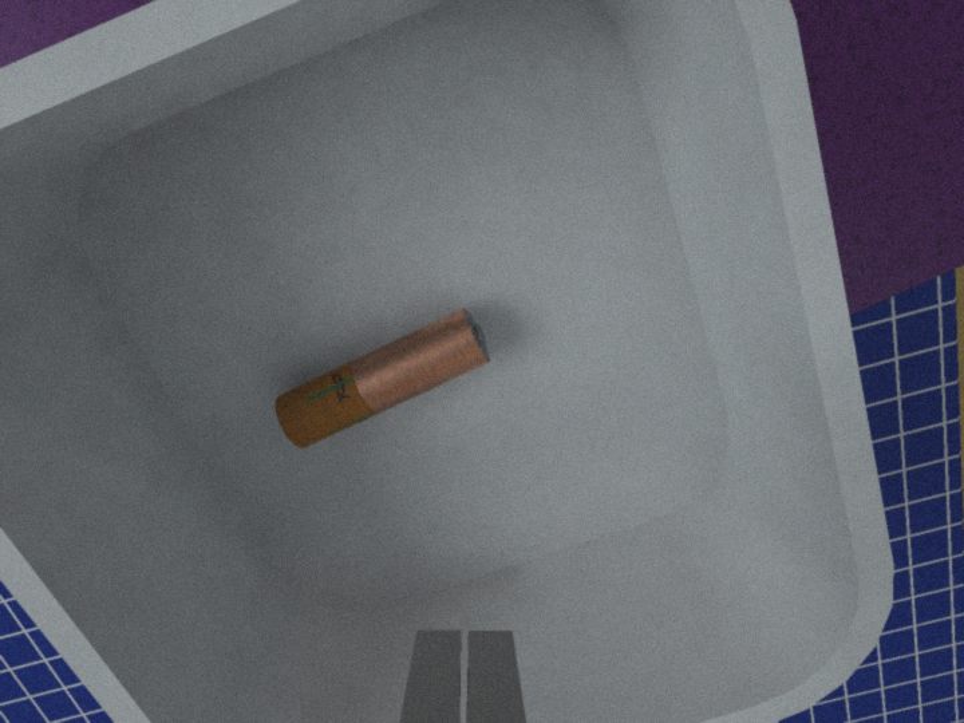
Between the bin at <489, 497> and the battery at <382, 379>, which lies closer to the gripper fingers? Return JSON.
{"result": "battery"}
Point <301, 236> — how much sideways and how much up or down to line up, in inches? Return JSON. Use signs: + is left and down.
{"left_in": 1.9, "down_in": -1.6}
Is the gripper going to be short of point <317, 492> even after moving 2 inches in the direction it points? Return JSON.
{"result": true}
